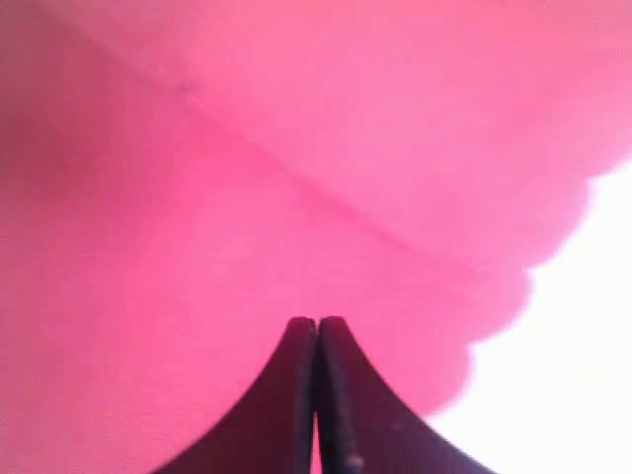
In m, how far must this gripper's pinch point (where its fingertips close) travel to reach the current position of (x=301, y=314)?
0.055

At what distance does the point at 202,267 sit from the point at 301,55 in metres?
0.076

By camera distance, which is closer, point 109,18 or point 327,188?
point 109,18

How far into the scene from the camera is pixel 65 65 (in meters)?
0.142

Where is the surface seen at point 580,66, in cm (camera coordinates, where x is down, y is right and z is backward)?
(-4.6, 8.1, -14.9)

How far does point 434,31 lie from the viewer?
14.2cm

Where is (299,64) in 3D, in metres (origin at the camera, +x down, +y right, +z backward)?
(-0.045, -0.004, -0.144)

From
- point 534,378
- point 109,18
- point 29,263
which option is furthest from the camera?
point 534,378

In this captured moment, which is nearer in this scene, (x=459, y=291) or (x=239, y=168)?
(x=239, y=168)

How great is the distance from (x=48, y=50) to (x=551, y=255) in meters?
0.177

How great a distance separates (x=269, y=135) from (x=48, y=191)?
0.070 m

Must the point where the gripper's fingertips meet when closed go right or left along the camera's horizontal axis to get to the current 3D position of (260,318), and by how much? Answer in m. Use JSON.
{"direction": "left", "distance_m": 0.021}

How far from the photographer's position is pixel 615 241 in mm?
178

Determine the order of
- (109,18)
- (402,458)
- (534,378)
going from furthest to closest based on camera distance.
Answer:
1. (534,378)
2. (109,18)
3. (402,458)

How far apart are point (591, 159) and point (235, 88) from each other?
0.391 feet

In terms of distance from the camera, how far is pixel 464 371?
18.9 cm

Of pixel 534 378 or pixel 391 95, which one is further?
pixel 534 378

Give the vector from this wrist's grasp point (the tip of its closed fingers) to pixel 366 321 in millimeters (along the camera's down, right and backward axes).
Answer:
(4, 18, -58)

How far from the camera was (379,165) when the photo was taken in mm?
158

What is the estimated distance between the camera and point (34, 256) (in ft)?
0.520

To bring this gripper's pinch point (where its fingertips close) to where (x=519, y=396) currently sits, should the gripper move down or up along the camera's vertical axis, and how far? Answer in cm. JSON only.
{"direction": "down", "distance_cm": 3.7}

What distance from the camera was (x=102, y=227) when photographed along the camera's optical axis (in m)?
0.158

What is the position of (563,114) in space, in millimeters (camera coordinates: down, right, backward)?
(-33, 79, -156)

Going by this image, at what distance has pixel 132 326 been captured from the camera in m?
0.170

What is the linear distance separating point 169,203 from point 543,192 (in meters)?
0.125

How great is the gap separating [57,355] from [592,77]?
0.198 metres

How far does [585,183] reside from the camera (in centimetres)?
16.8
